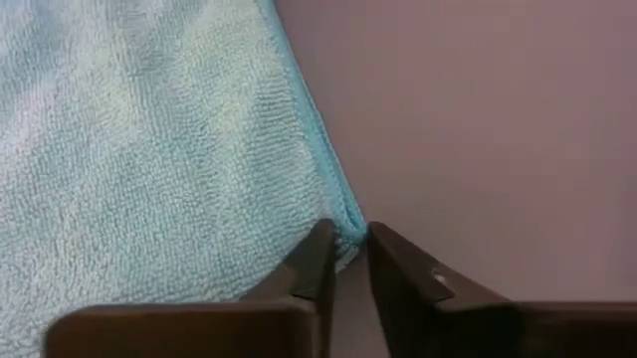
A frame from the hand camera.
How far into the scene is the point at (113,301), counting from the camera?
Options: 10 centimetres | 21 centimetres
10 centimetres
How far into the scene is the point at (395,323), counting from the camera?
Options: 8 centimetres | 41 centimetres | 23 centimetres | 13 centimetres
8 centimetres
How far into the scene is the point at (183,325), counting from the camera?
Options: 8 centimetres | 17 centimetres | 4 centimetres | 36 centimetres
4 centimetres
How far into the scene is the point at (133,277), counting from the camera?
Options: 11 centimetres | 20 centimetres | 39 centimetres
11 centimetres
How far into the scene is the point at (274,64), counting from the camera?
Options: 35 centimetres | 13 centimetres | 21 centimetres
13 centimetres
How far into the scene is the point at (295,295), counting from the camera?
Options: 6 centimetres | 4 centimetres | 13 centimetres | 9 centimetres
6 centimetres
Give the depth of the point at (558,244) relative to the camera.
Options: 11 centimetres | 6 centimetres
11 centimetres
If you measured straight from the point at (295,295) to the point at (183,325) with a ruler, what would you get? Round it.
3 centimetres
